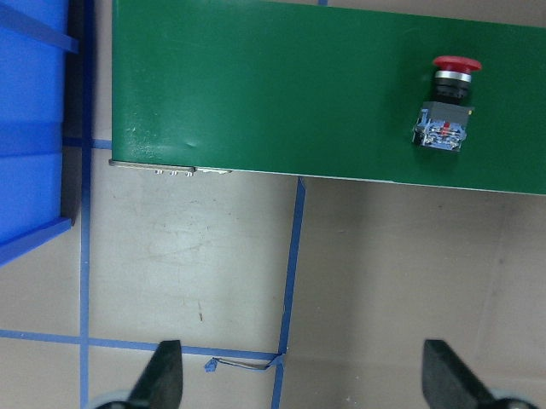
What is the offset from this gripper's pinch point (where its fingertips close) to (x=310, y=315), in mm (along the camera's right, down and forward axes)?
(31, 75, 317)

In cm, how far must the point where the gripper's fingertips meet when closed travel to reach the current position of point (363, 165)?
24.0

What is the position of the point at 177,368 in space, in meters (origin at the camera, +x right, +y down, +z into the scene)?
(-0.034, 0.057, 0.139)

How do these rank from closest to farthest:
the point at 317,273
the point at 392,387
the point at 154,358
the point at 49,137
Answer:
the point at 154,358
the point at 49,137
the point at 317,273
the point at 392,387

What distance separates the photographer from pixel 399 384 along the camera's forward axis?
0.50 m

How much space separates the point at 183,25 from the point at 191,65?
1.30 inches

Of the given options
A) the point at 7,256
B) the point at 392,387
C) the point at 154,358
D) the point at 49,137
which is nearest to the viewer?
the point at 154,358

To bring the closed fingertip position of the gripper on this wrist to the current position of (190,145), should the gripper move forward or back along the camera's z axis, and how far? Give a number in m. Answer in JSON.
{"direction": "forward", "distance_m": 0.203}

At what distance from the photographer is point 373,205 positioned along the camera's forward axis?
17.77 inches

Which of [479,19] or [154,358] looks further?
[479,19]

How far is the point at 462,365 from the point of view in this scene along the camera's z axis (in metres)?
0.12

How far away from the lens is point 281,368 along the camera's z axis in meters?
0.49

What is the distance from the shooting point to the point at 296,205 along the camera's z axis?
0.45 meters

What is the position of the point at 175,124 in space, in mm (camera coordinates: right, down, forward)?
(-91, -74, 360)

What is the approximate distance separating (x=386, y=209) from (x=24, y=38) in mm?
387

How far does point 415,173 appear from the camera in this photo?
372 millimetres

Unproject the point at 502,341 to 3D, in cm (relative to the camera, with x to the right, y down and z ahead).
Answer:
(28.0, 16.7, 48.7)

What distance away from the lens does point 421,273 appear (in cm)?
46.8

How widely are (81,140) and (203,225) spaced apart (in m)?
0.16

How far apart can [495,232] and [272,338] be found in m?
0.29

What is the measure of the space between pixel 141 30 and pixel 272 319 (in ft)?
1.11

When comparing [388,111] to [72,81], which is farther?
[72,81]

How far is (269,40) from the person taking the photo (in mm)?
349

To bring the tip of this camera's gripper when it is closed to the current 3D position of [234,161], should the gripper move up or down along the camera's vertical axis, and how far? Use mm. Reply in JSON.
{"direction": "up", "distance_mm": 99}

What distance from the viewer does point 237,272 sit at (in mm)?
465

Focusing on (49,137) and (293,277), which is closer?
(49,137)

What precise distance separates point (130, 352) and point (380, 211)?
345mm
